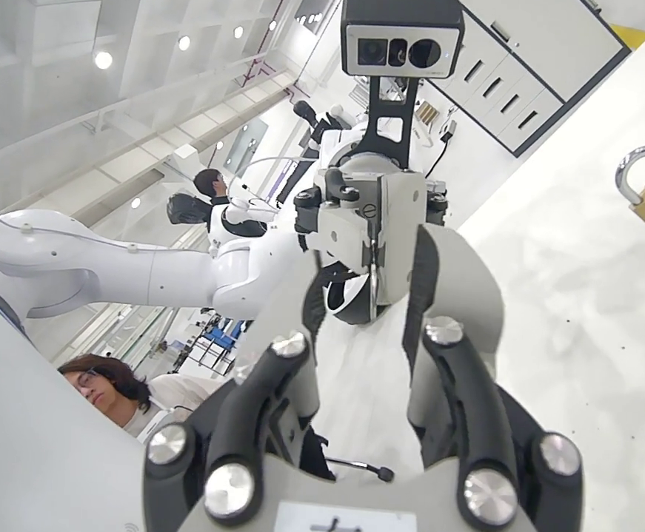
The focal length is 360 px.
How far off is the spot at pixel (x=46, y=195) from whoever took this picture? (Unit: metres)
The camera is 4.241 m from the spot at pixel (x=46, y=195).
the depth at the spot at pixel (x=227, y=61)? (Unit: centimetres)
The depth is 564.6 cm.
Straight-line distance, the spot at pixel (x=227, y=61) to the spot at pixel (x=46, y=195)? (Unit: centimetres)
Somewhere around 336.9 cm.
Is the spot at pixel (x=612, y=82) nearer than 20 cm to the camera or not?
No.
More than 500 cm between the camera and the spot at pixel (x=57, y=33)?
No.
